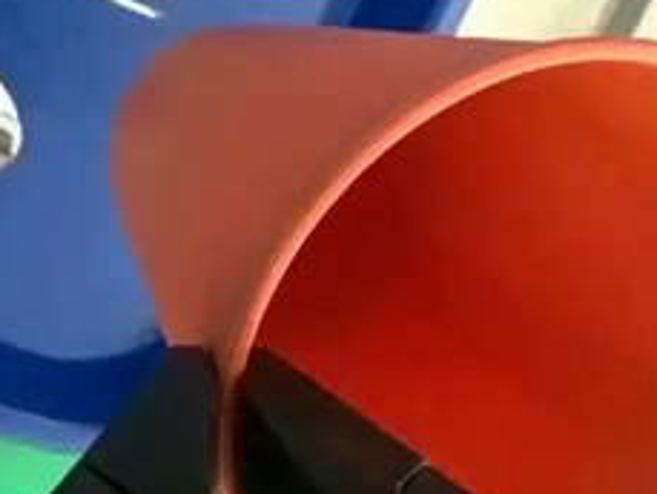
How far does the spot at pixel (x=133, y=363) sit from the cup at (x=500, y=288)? 16 centimeters
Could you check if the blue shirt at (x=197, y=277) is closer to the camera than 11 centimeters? Blue shirt not found
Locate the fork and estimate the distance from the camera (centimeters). No fork in view
